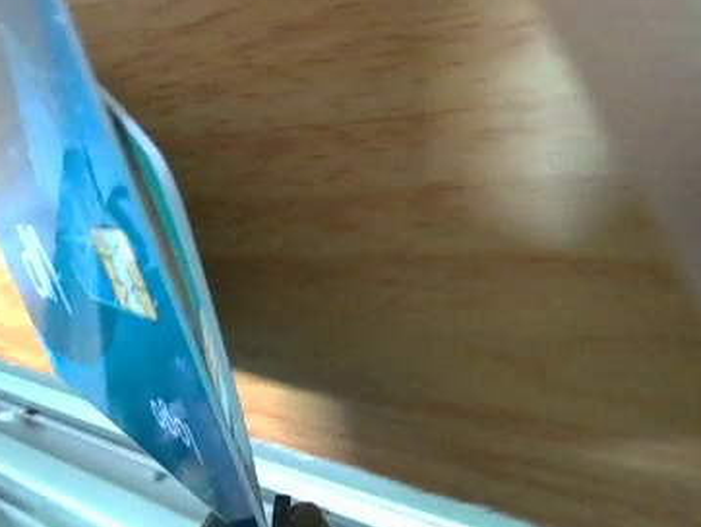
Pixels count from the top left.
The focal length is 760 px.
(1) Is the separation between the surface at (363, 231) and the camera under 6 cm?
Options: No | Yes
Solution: No
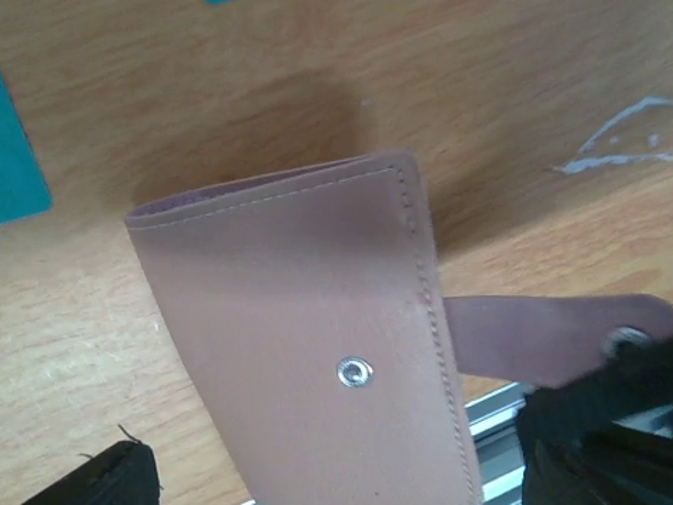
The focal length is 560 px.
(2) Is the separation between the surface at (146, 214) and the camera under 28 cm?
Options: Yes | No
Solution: Yes
